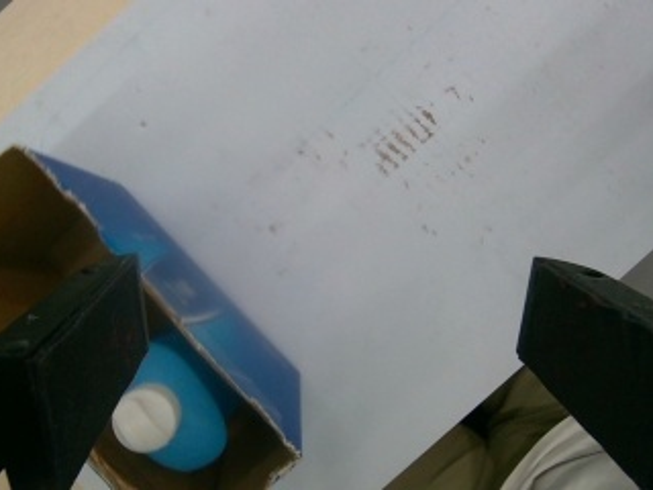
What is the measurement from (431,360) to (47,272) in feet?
1.165

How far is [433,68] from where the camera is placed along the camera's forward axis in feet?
1.397

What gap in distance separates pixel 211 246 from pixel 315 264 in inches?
3.90

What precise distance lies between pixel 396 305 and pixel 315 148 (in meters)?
0.167

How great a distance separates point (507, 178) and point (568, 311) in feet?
1.245

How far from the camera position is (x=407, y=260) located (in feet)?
1.397

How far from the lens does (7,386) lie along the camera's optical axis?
56 mm

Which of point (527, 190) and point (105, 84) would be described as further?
point (527, 190)

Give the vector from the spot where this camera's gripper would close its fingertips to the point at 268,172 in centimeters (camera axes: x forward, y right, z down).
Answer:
(29.8, -5.5, -7.5)

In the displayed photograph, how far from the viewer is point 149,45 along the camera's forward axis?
0.398 metres

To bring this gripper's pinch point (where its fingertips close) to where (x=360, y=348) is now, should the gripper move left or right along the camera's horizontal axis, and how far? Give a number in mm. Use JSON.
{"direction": "right", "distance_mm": 31}

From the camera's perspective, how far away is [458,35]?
16.83 inches

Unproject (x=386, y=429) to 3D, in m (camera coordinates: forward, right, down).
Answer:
(0.425, 0.056, 0.175)

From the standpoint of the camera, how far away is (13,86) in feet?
1.267

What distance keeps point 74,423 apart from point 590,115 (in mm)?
497

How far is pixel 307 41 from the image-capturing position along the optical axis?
0.413 metres

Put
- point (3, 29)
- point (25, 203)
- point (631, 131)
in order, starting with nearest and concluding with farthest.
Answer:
point (25, 203), point (3, 29), point (631, 131)

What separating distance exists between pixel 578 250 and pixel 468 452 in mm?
261

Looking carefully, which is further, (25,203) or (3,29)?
(3,29)

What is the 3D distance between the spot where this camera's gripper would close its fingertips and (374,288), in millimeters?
315

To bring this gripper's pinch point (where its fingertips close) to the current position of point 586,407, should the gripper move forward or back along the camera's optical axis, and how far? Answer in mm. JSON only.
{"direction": "back", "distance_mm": 31}

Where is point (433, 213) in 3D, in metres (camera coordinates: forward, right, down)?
(0.428, 0.100, -0.030)

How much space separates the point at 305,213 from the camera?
415 mm

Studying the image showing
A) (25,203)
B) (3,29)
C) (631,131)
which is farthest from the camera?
(631,131)

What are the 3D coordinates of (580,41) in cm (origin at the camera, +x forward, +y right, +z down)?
(43.9, 23.9, -19.2)

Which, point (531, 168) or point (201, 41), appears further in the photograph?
point (531, 168)

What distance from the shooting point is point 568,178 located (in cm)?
44.1
